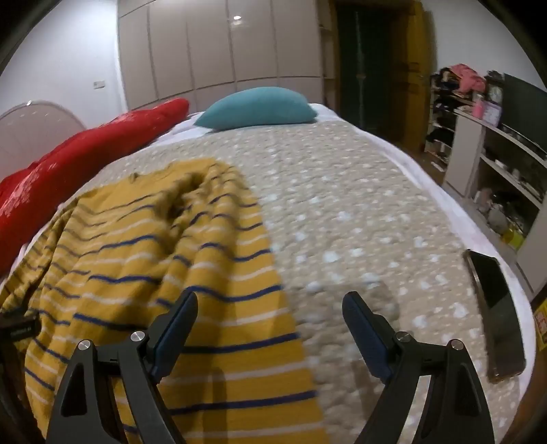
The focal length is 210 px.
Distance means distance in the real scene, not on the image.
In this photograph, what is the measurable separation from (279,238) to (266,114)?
0.531 metres

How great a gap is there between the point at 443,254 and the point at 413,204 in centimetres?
10.0

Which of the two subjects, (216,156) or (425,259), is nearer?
(425,259)

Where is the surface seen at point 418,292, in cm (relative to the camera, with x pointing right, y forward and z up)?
(14.3, 15.8, -5.5)

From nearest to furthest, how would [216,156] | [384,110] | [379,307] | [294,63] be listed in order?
[379,307], [216,156], [294,63], [384,110]

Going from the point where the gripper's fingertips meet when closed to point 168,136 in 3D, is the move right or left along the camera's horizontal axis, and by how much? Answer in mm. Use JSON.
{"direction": "left", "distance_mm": 337}

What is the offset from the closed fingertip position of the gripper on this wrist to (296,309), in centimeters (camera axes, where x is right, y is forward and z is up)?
(2.2, 3.5, -2.4)

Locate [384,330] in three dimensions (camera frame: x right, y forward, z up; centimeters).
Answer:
(5.0, 7.5, -4.1)

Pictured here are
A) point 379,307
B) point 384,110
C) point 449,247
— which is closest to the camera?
point 379,307

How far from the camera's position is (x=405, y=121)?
204.9cm

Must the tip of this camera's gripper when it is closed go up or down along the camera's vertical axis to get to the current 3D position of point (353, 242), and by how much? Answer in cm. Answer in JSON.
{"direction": "up", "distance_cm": 2.9}

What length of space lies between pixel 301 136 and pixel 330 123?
0.563 feet

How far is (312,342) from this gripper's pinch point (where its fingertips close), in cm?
5.6

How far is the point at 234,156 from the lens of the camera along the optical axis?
1.321 feet

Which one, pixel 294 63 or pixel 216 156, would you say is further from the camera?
pixel 294 63

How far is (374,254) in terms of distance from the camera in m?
0.199

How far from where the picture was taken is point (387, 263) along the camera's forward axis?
18.8 centimetres

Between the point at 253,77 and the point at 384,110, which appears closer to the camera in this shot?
the point at 253,77

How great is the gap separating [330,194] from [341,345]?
209 mm

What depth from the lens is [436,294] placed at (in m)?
0.153

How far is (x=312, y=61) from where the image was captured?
162.7 centimetres

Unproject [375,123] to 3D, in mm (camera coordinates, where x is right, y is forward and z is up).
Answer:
(1739, 2759, 1824)

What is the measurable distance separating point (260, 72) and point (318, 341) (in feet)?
7.725

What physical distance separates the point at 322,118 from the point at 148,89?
7.174 feet

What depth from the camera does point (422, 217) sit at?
0.237m

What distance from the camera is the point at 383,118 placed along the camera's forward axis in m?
2.549

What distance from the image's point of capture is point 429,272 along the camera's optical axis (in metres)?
0.173
